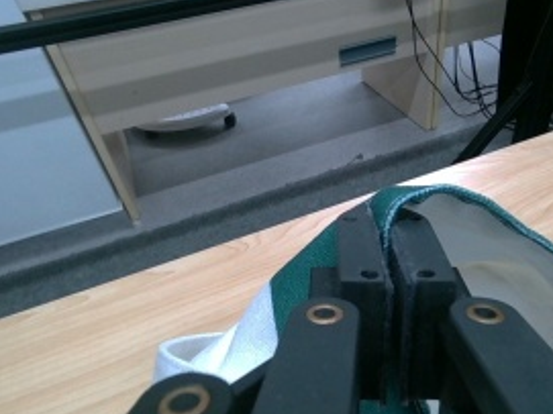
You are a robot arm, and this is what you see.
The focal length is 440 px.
How far is the surface at column 288, row 147 from where the picture was taken (m)? Digits only.
1.81

Roughly how far is the surface at column 498, row 404 from the surface at column 288, row 147 in the actual scene (m)? Digits only.
1.78

Quick one: depth of the surface at column 243, row 58 (m)? Digits only.
1.41

distance camera the surface at column 188, row 200
(Unit: m) Digits only.
1.63

What's the camera depth reading for the surface at column 384, row 72 (m)? Digits only.
1.95

